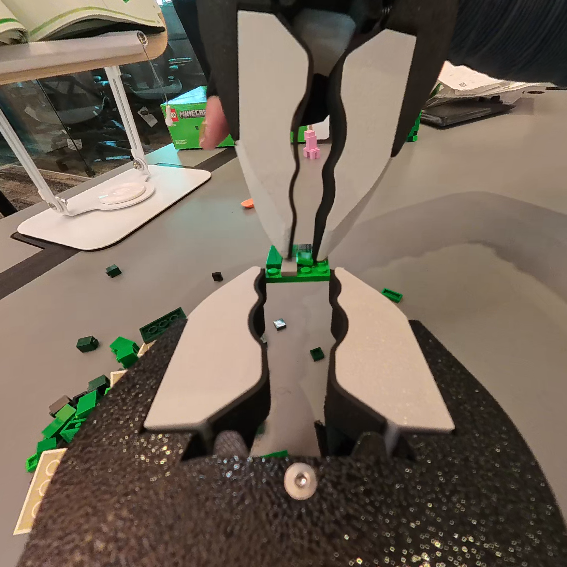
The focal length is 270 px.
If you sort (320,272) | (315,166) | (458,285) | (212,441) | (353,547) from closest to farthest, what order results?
(353,547), (212,441), (320,272), (458,285), (315,166)

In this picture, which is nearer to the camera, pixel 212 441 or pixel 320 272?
pixel 212 441

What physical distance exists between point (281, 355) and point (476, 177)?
36.5 cm

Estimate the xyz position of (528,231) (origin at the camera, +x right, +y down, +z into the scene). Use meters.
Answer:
(0.248, -0.051, 0.265)

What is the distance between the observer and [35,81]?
252.2 centimetres

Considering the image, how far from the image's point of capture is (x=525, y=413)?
146 mm

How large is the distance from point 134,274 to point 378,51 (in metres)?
0.267

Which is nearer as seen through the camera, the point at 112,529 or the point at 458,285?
the point at 112,529

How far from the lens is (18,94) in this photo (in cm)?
269.3

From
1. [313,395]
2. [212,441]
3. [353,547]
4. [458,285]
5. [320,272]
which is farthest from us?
[458,285]

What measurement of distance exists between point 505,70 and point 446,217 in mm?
136

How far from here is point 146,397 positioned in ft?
0.226

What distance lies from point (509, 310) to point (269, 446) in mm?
199

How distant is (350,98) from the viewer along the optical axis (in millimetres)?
107

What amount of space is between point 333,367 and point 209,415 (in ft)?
0.111

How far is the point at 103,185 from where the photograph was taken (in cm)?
45.1

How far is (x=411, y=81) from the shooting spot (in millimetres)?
106

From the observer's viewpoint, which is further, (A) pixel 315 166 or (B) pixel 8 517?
(A) pixel 315 166

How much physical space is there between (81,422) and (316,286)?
182mm

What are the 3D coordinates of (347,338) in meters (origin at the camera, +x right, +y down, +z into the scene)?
(0.020, 0.017, 0.085)

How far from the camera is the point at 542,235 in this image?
257 millimetres

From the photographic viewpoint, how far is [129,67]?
2.946 metres

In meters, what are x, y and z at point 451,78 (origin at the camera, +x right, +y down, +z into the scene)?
(0.342, -0.412, 0.547)
